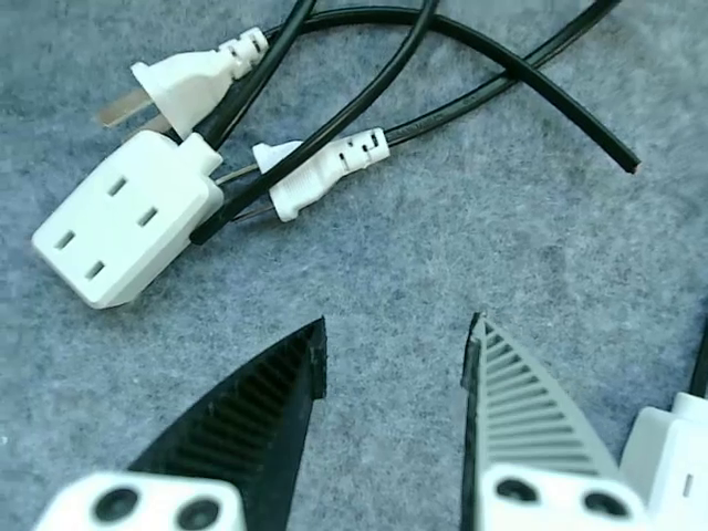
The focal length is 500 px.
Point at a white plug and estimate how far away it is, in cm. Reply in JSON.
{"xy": [126, 221], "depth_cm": 14.9}
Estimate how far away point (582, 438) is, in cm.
8.6
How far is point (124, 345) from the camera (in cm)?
16.9
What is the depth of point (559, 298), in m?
0.167
